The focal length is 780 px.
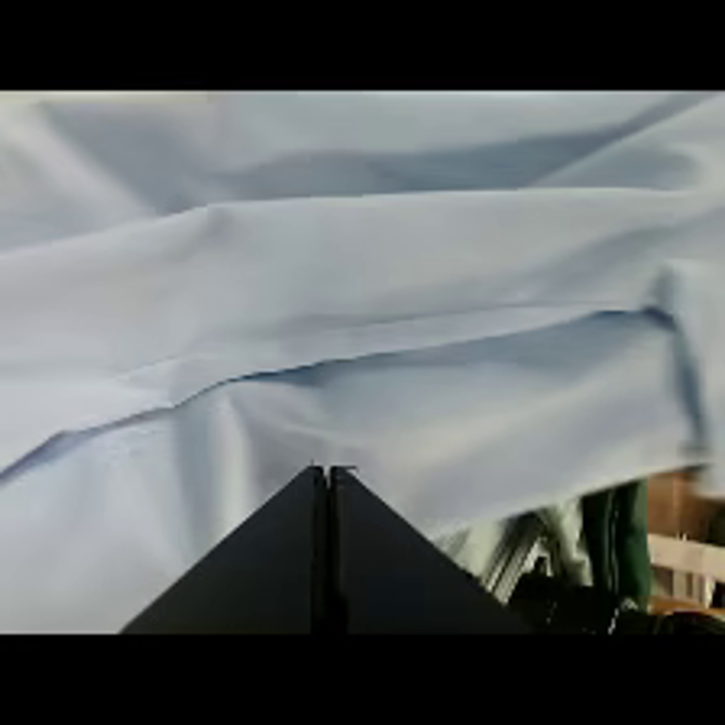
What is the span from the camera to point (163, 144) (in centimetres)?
26.0

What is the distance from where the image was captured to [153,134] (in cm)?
25.6

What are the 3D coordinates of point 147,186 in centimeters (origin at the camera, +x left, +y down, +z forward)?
(6.3, -6.2, 25.6)

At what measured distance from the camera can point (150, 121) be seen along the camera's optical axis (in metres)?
0.254

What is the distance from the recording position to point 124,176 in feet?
0.817

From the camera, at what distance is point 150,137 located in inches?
10.06

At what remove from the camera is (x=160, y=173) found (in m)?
0.260

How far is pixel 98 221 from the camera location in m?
0.242

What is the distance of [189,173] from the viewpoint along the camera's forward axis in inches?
10.65

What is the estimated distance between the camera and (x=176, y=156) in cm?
26.5
